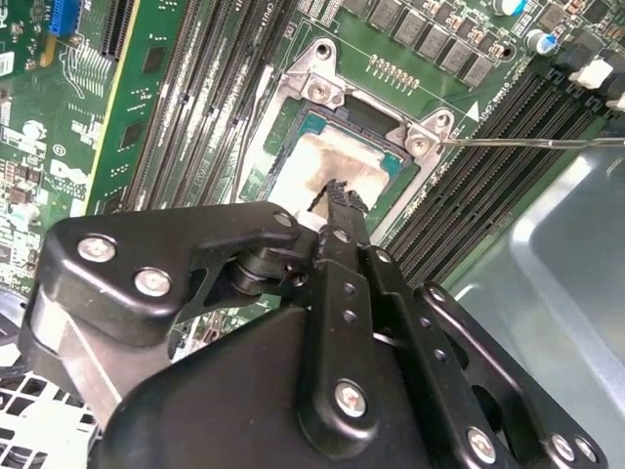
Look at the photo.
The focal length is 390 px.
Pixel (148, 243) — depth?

7.7 cm.

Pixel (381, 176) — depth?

16.4 cm.

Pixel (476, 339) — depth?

10.6 cm.

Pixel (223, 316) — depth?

22.1 cm.

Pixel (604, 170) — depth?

15.9 cm.

